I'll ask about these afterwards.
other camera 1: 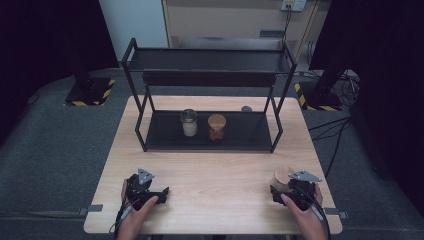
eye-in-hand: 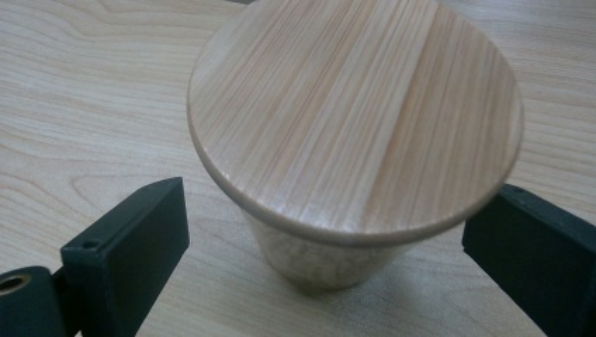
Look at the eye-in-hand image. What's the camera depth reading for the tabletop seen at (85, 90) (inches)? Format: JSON {"estimate_in": 6.8}
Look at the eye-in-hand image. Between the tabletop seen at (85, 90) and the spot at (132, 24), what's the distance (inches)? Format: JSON {"estimate_in": 2.3}
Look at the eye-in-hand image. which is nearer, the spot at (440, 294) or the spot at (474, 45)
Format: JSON {"estimate": "spot at (474, 45)"}
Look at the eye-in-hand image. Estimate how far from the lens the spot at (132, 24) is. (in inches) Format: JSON {"estimate_in": 7.8}
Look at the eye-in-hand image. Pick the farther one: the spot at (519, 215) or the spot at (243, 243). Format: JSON {"estimate": "spot at (243, 243)"}
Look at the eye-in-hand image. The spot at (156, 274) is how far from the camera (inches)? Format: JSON {"estimate_in": 3.0}
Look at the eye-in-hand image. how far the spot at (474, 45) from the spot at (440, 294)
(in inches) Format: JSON {"estimate_in": 3.9}
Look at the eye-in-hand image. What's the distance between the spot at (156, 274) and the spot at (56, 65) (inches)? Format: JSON {"estimate_in": 7.0}
